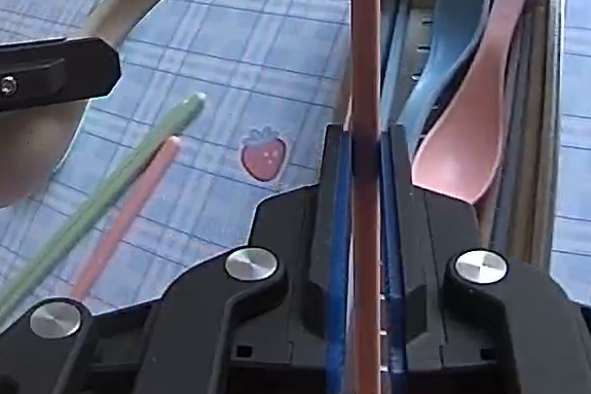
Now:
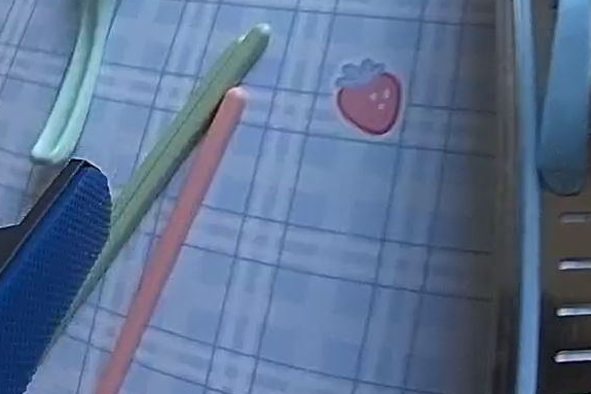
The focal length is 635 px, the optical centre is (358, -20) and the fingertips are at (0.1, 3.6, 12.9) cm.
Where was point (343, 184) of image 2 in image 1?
[234, 214]
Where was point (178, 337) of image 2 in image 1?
[106, 304]
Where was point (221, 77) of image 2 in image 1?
[165, 127]
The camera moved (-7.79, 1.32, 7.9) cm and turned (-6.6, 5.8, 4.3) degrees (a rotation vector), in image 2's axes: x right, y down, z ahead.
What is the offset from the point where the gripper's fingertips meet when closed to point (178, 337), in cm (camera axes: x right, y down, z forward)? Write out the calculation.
Same point in image 1: (106, 304)
Lens distortion: too large to triangulate
Depth by eye: about 19.5 cm
Right of the camera: about -6.5 cm
Down from the camera: about 12.8 cm
From the fingertips = (right, down, depth) - fingertips = (-6.5, 12.8, 19.5) - (0.1, 3.6, 12.9) = (-6.6, 9.2, 6.6) cm
Between the fingers? no
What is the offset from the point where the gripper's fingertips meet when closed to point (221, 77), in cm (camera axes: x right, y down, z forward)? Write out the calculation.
Same point in image 1: (165, 127)
Lens distortion: too large to triangulate
Depth by eye: about 24.0 cm
Right of the camera: about -5.3 cm
Down from the camera: about 3.8 cm
From the fingertips = (right, down, depth) - fingertips = (-5.3, 3.8, 24.0) - (0.1, 3.6, 12.9) = (-5.4, 0.2, 11.1) cm
Between the fingers? no
